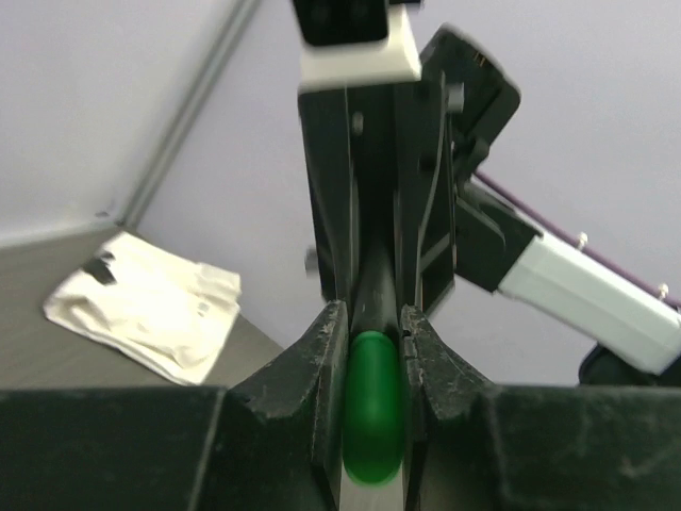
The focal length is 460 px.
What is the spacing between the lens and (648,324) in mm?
350

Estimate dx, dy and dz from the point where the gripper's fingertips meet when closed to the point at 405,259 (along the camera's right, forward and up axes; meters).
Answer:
(0.015, 0.024, 0.017)

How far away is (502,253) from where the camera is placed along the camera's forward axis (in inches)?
12.04

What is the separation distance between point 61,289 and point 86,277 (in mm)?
39

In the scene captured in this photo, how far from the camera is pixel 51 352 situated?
563 millimetres

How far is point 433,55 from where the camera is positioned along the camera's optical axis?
277 mm

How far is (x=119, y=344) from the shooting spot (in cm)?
61.9

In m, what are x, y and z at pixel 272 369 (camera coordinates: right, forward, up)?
(-0.013, 0.092, -0.022)

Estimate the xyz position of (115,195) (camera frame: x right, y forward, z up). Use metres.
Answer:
(-0.398, 0.850, 0.107)

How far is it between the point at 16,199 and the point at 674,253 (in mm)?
962

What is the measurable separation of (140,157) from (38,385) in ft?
1.472

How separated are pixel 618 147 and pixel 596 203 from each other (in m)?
0.089

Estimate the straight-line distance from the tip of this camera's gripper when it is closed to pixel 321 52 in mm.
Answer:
141

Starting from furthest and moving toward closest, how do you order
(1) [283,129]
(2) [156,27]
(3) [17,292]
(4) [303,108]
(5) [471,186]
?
(1) [283,129]
(2) [156,27]
(3) [17,292]
(5) [471,186]
(4) [303,108]

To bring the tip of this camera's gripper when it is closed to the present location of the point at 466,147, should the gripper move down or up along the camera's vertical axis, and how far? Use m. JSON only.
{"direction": "up", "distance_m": 0.089}

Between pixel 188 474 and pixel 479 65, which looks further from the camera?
pixel 479 65

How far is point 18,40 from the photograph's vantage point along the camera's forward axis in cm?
52.2

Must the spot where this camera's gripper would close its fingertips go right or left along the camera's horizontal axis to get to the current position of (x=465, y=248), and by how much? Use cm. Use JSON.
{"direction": "right", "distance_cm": 7.3}

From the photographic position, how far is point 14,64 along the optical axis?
535mm

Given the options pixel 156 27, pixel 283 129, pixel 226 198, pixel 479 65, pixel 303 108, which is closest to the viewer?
pixel 303 108

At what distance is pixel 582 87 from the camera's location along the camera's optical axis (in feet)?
2.163

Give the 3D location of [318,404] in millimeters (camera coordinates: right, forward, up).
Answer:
(-3, 74, -24)

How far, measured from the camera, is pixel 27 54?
1.770 feet

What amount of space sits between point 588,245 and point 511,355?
22.4 cm

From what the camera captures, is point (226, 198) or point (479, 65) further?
point (226, 198)

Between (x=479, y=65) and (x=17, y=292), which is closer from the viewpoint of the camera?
(x=479, y=65)

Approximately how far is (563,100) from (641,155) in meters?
0.144
